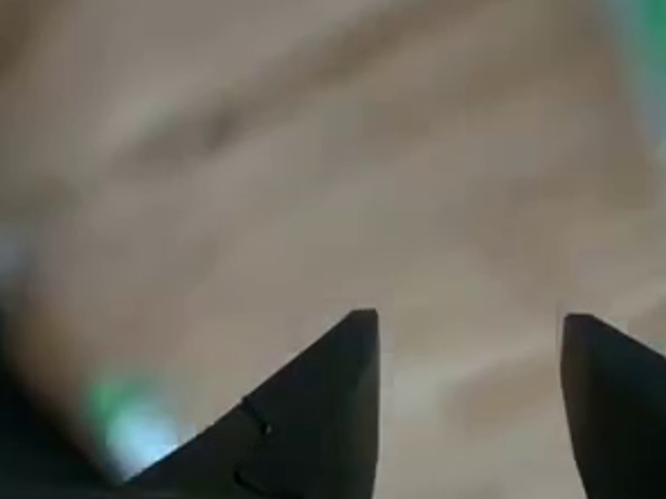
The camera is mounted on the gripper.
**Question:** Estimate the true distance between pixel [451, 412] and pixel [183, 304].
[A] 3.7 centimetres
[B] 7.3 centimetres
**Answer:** [B] 7.3 centimetres

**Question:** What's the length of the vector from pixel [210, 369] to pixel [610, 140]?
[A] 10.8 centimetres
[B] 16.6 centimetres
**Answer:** [A] 10.8 centimetres

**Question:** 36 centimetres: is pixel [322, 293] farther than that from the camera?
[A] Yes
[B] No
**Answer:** [B] No

